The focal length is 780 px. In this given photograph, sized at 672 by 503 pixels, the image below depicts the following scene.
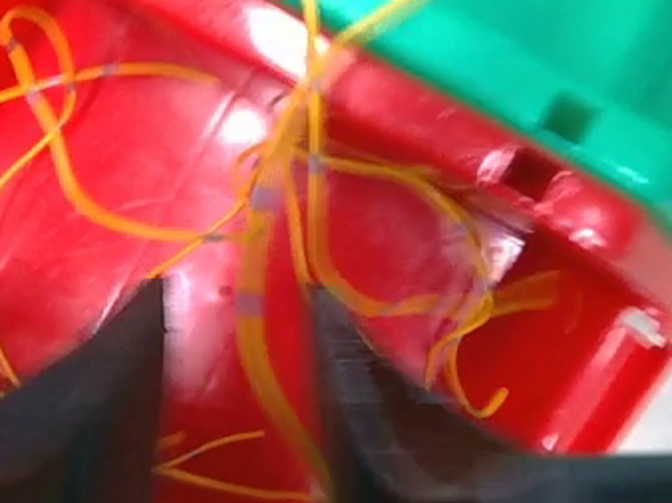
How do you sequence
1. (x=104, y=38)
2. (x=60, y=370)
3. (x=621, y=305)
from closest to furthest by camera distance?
(x=60, y=370), (x=621, y=305), (x=104, y=38)

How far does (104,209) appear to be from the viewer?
7.60 inches

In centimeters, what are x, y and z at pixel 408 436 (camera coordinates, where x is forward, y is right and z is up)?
(8.1, 0.7, -1.8)

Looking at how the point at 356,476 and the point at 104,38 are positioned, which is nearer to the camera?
the point at 356,476

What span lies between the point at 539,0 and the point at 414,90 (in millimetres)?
89

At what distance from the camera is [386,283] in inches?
7.69

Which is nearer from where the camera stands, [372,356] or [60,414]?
[60,414]

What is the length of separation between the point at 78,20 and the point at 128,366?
0.12 metres

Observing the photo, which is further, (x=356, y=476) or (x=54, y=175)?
(x=54, y=175)

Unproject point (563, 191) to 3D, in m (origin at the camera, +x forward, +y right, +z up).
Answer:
(0.116, 0.033, 0.009)

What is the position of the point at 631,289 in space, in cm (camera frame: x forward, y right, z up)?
(13.7, 5.0, -0.6)

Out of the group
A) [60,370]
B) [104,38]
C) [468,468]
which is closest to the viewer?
[468,468]

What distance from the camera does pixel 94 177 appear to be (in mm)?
192

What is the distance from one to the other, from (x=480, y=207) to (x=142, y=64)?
0.09 meters

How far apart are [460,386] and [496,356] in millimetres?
14

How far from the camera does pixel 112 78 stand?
0.19m

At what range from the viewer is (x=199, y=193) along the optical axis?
192 mm

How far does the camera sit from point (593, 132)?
0.376ft

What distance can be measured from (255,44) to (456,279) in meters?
0.10

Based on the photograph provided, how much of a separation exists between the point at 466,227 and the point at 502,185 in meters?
0.08

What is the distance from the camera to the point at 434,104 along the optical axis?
0.12 metres

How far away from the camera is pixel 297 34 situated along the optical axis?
114 millimetres

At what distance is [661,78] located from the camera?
7.26 inches
